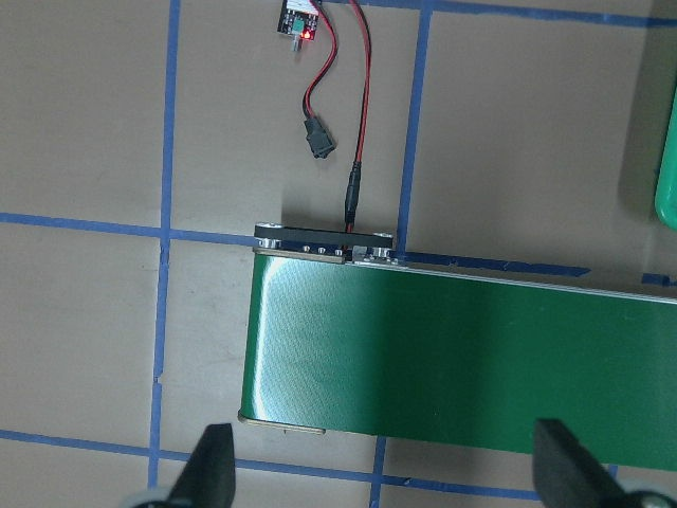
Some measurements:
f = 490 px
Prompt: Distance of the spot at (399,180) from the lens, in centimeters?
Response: Approximately 48.1 centimeters.

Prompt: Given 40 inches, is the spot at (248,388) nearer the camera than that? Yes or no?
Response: Yes

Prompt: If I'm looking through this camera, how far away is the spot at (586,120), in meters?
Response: 0.465 meters, roughly.

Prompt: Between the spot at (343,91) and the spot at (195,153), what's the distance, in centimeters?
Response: Roughly 15.9 centimeters in a straight line.

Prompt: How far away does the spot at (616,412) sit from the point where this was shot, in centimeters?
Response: Close to 42.3 centimeters.

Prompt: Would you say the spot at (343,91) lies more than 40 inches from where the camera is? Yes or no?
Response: No

